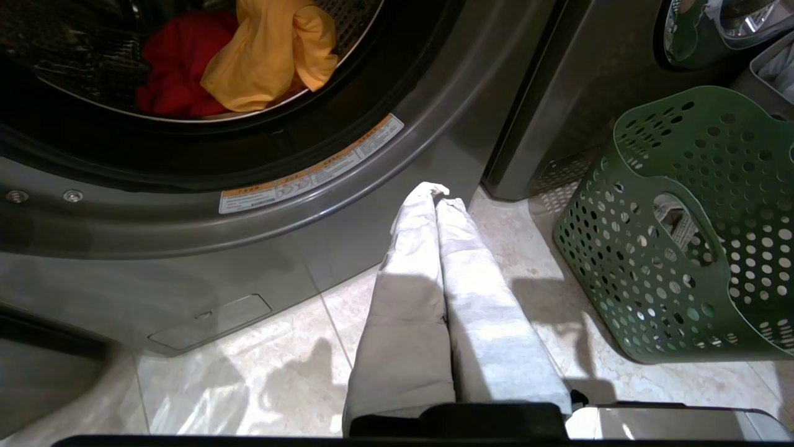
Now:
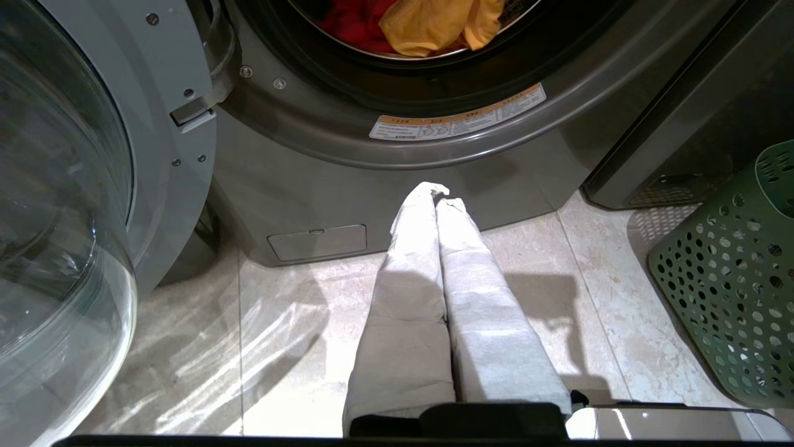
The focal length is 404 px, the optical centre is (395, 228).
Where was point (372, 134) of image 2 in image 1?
[222, 210]
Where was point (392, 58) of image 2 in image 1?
[226, 118]
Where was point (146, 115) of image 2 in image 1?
out of view
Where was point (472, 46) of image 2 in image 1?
[312, 87]
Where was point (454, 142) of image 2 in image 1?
[321, 192]
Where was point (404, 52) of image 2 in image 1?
[239, 109]
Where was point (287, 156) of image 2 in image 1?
[120, 267]
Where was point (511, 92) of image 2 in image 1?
[365, 129]
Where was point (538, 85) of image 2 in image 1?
[390, 116]
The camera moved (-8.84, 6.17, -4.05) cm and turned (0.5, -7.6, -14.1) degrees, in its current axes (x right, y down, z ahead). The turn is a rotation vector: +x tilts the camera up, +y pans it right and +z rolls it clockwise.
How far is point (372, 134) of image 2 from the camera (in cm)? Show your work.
In image 1: (222, 210)
Lens distortion: small
Without the rotation = (222, 210) rotated by (-0.5, 7.6, 14.1) degrees = (291, 181)
Parallax in x = 291 − 372 = -81 px
Pixels from centre = 291 − 395 = -104 px
Depth = (focal length × move right − pixels from centre × move ahead) ÷ parallax = (404 × (-8.84) − (-104) × (-4.05)) ÷ (-81) = (-3571.36 − 421.2) ÷ (-81) = -3992.56 ÷ (-81) = 49.3 cm
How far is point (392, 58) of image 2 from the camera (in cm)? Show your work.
In image 1: (226, 118)
Lens distortion: small
Without the rotation = (226, 118) rotated by (-0.5, 7.6, 14.1) degrees = (315, 96)
Parallax in x = 315 − 392 = -77 px
Pixels from centre = 315 − 395 = -80 px
Depth = (focal length × move right − pixels from centre × move ahead) ÷ parallax = (404 × (-8.84) − (-80) × (-4.05)) ÷ (-77) = (-3571.36 − 324) ÷ (-77) = -3895.36 ÷ (-77) = 50.6 cm
